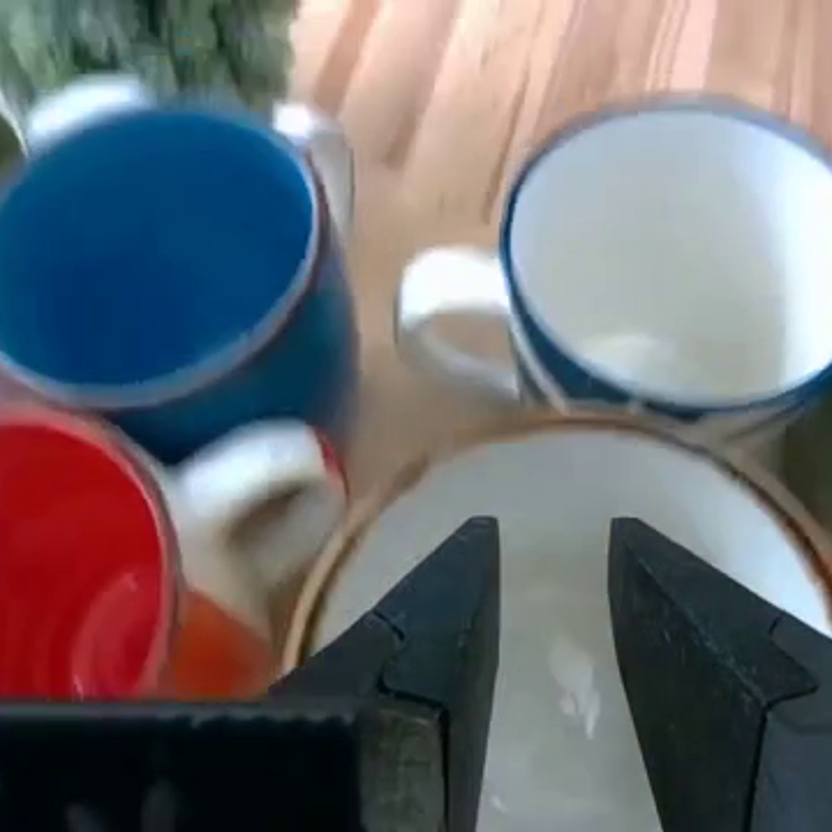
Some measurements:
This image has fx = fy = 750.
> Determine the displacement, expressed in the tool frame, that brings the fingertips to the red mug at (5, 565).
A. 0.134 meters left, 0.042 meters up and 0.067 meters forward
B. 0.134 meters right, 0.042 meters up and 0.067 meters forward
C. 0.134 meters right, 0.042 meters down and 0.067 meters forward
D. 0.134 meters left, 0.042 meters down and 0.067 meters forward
D. 0.134 meters left, 0.042 meters down and 0.067 meters forward
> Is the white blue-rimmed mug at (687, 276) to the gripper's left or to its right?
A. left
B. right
B. right
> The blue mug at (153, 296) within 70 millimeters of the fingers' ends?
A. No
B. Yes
A. No
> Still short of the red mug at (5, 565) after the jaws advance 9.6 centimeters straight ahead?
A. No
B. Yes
A. No
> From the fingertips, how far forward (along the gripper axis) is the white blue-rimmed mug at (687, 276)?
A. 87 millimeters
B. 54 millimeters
A. 87 millimeters
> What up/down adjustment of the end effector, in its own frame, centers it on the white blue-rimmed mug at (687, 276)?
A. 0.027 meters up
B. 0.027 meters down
A. 0.027 meters up
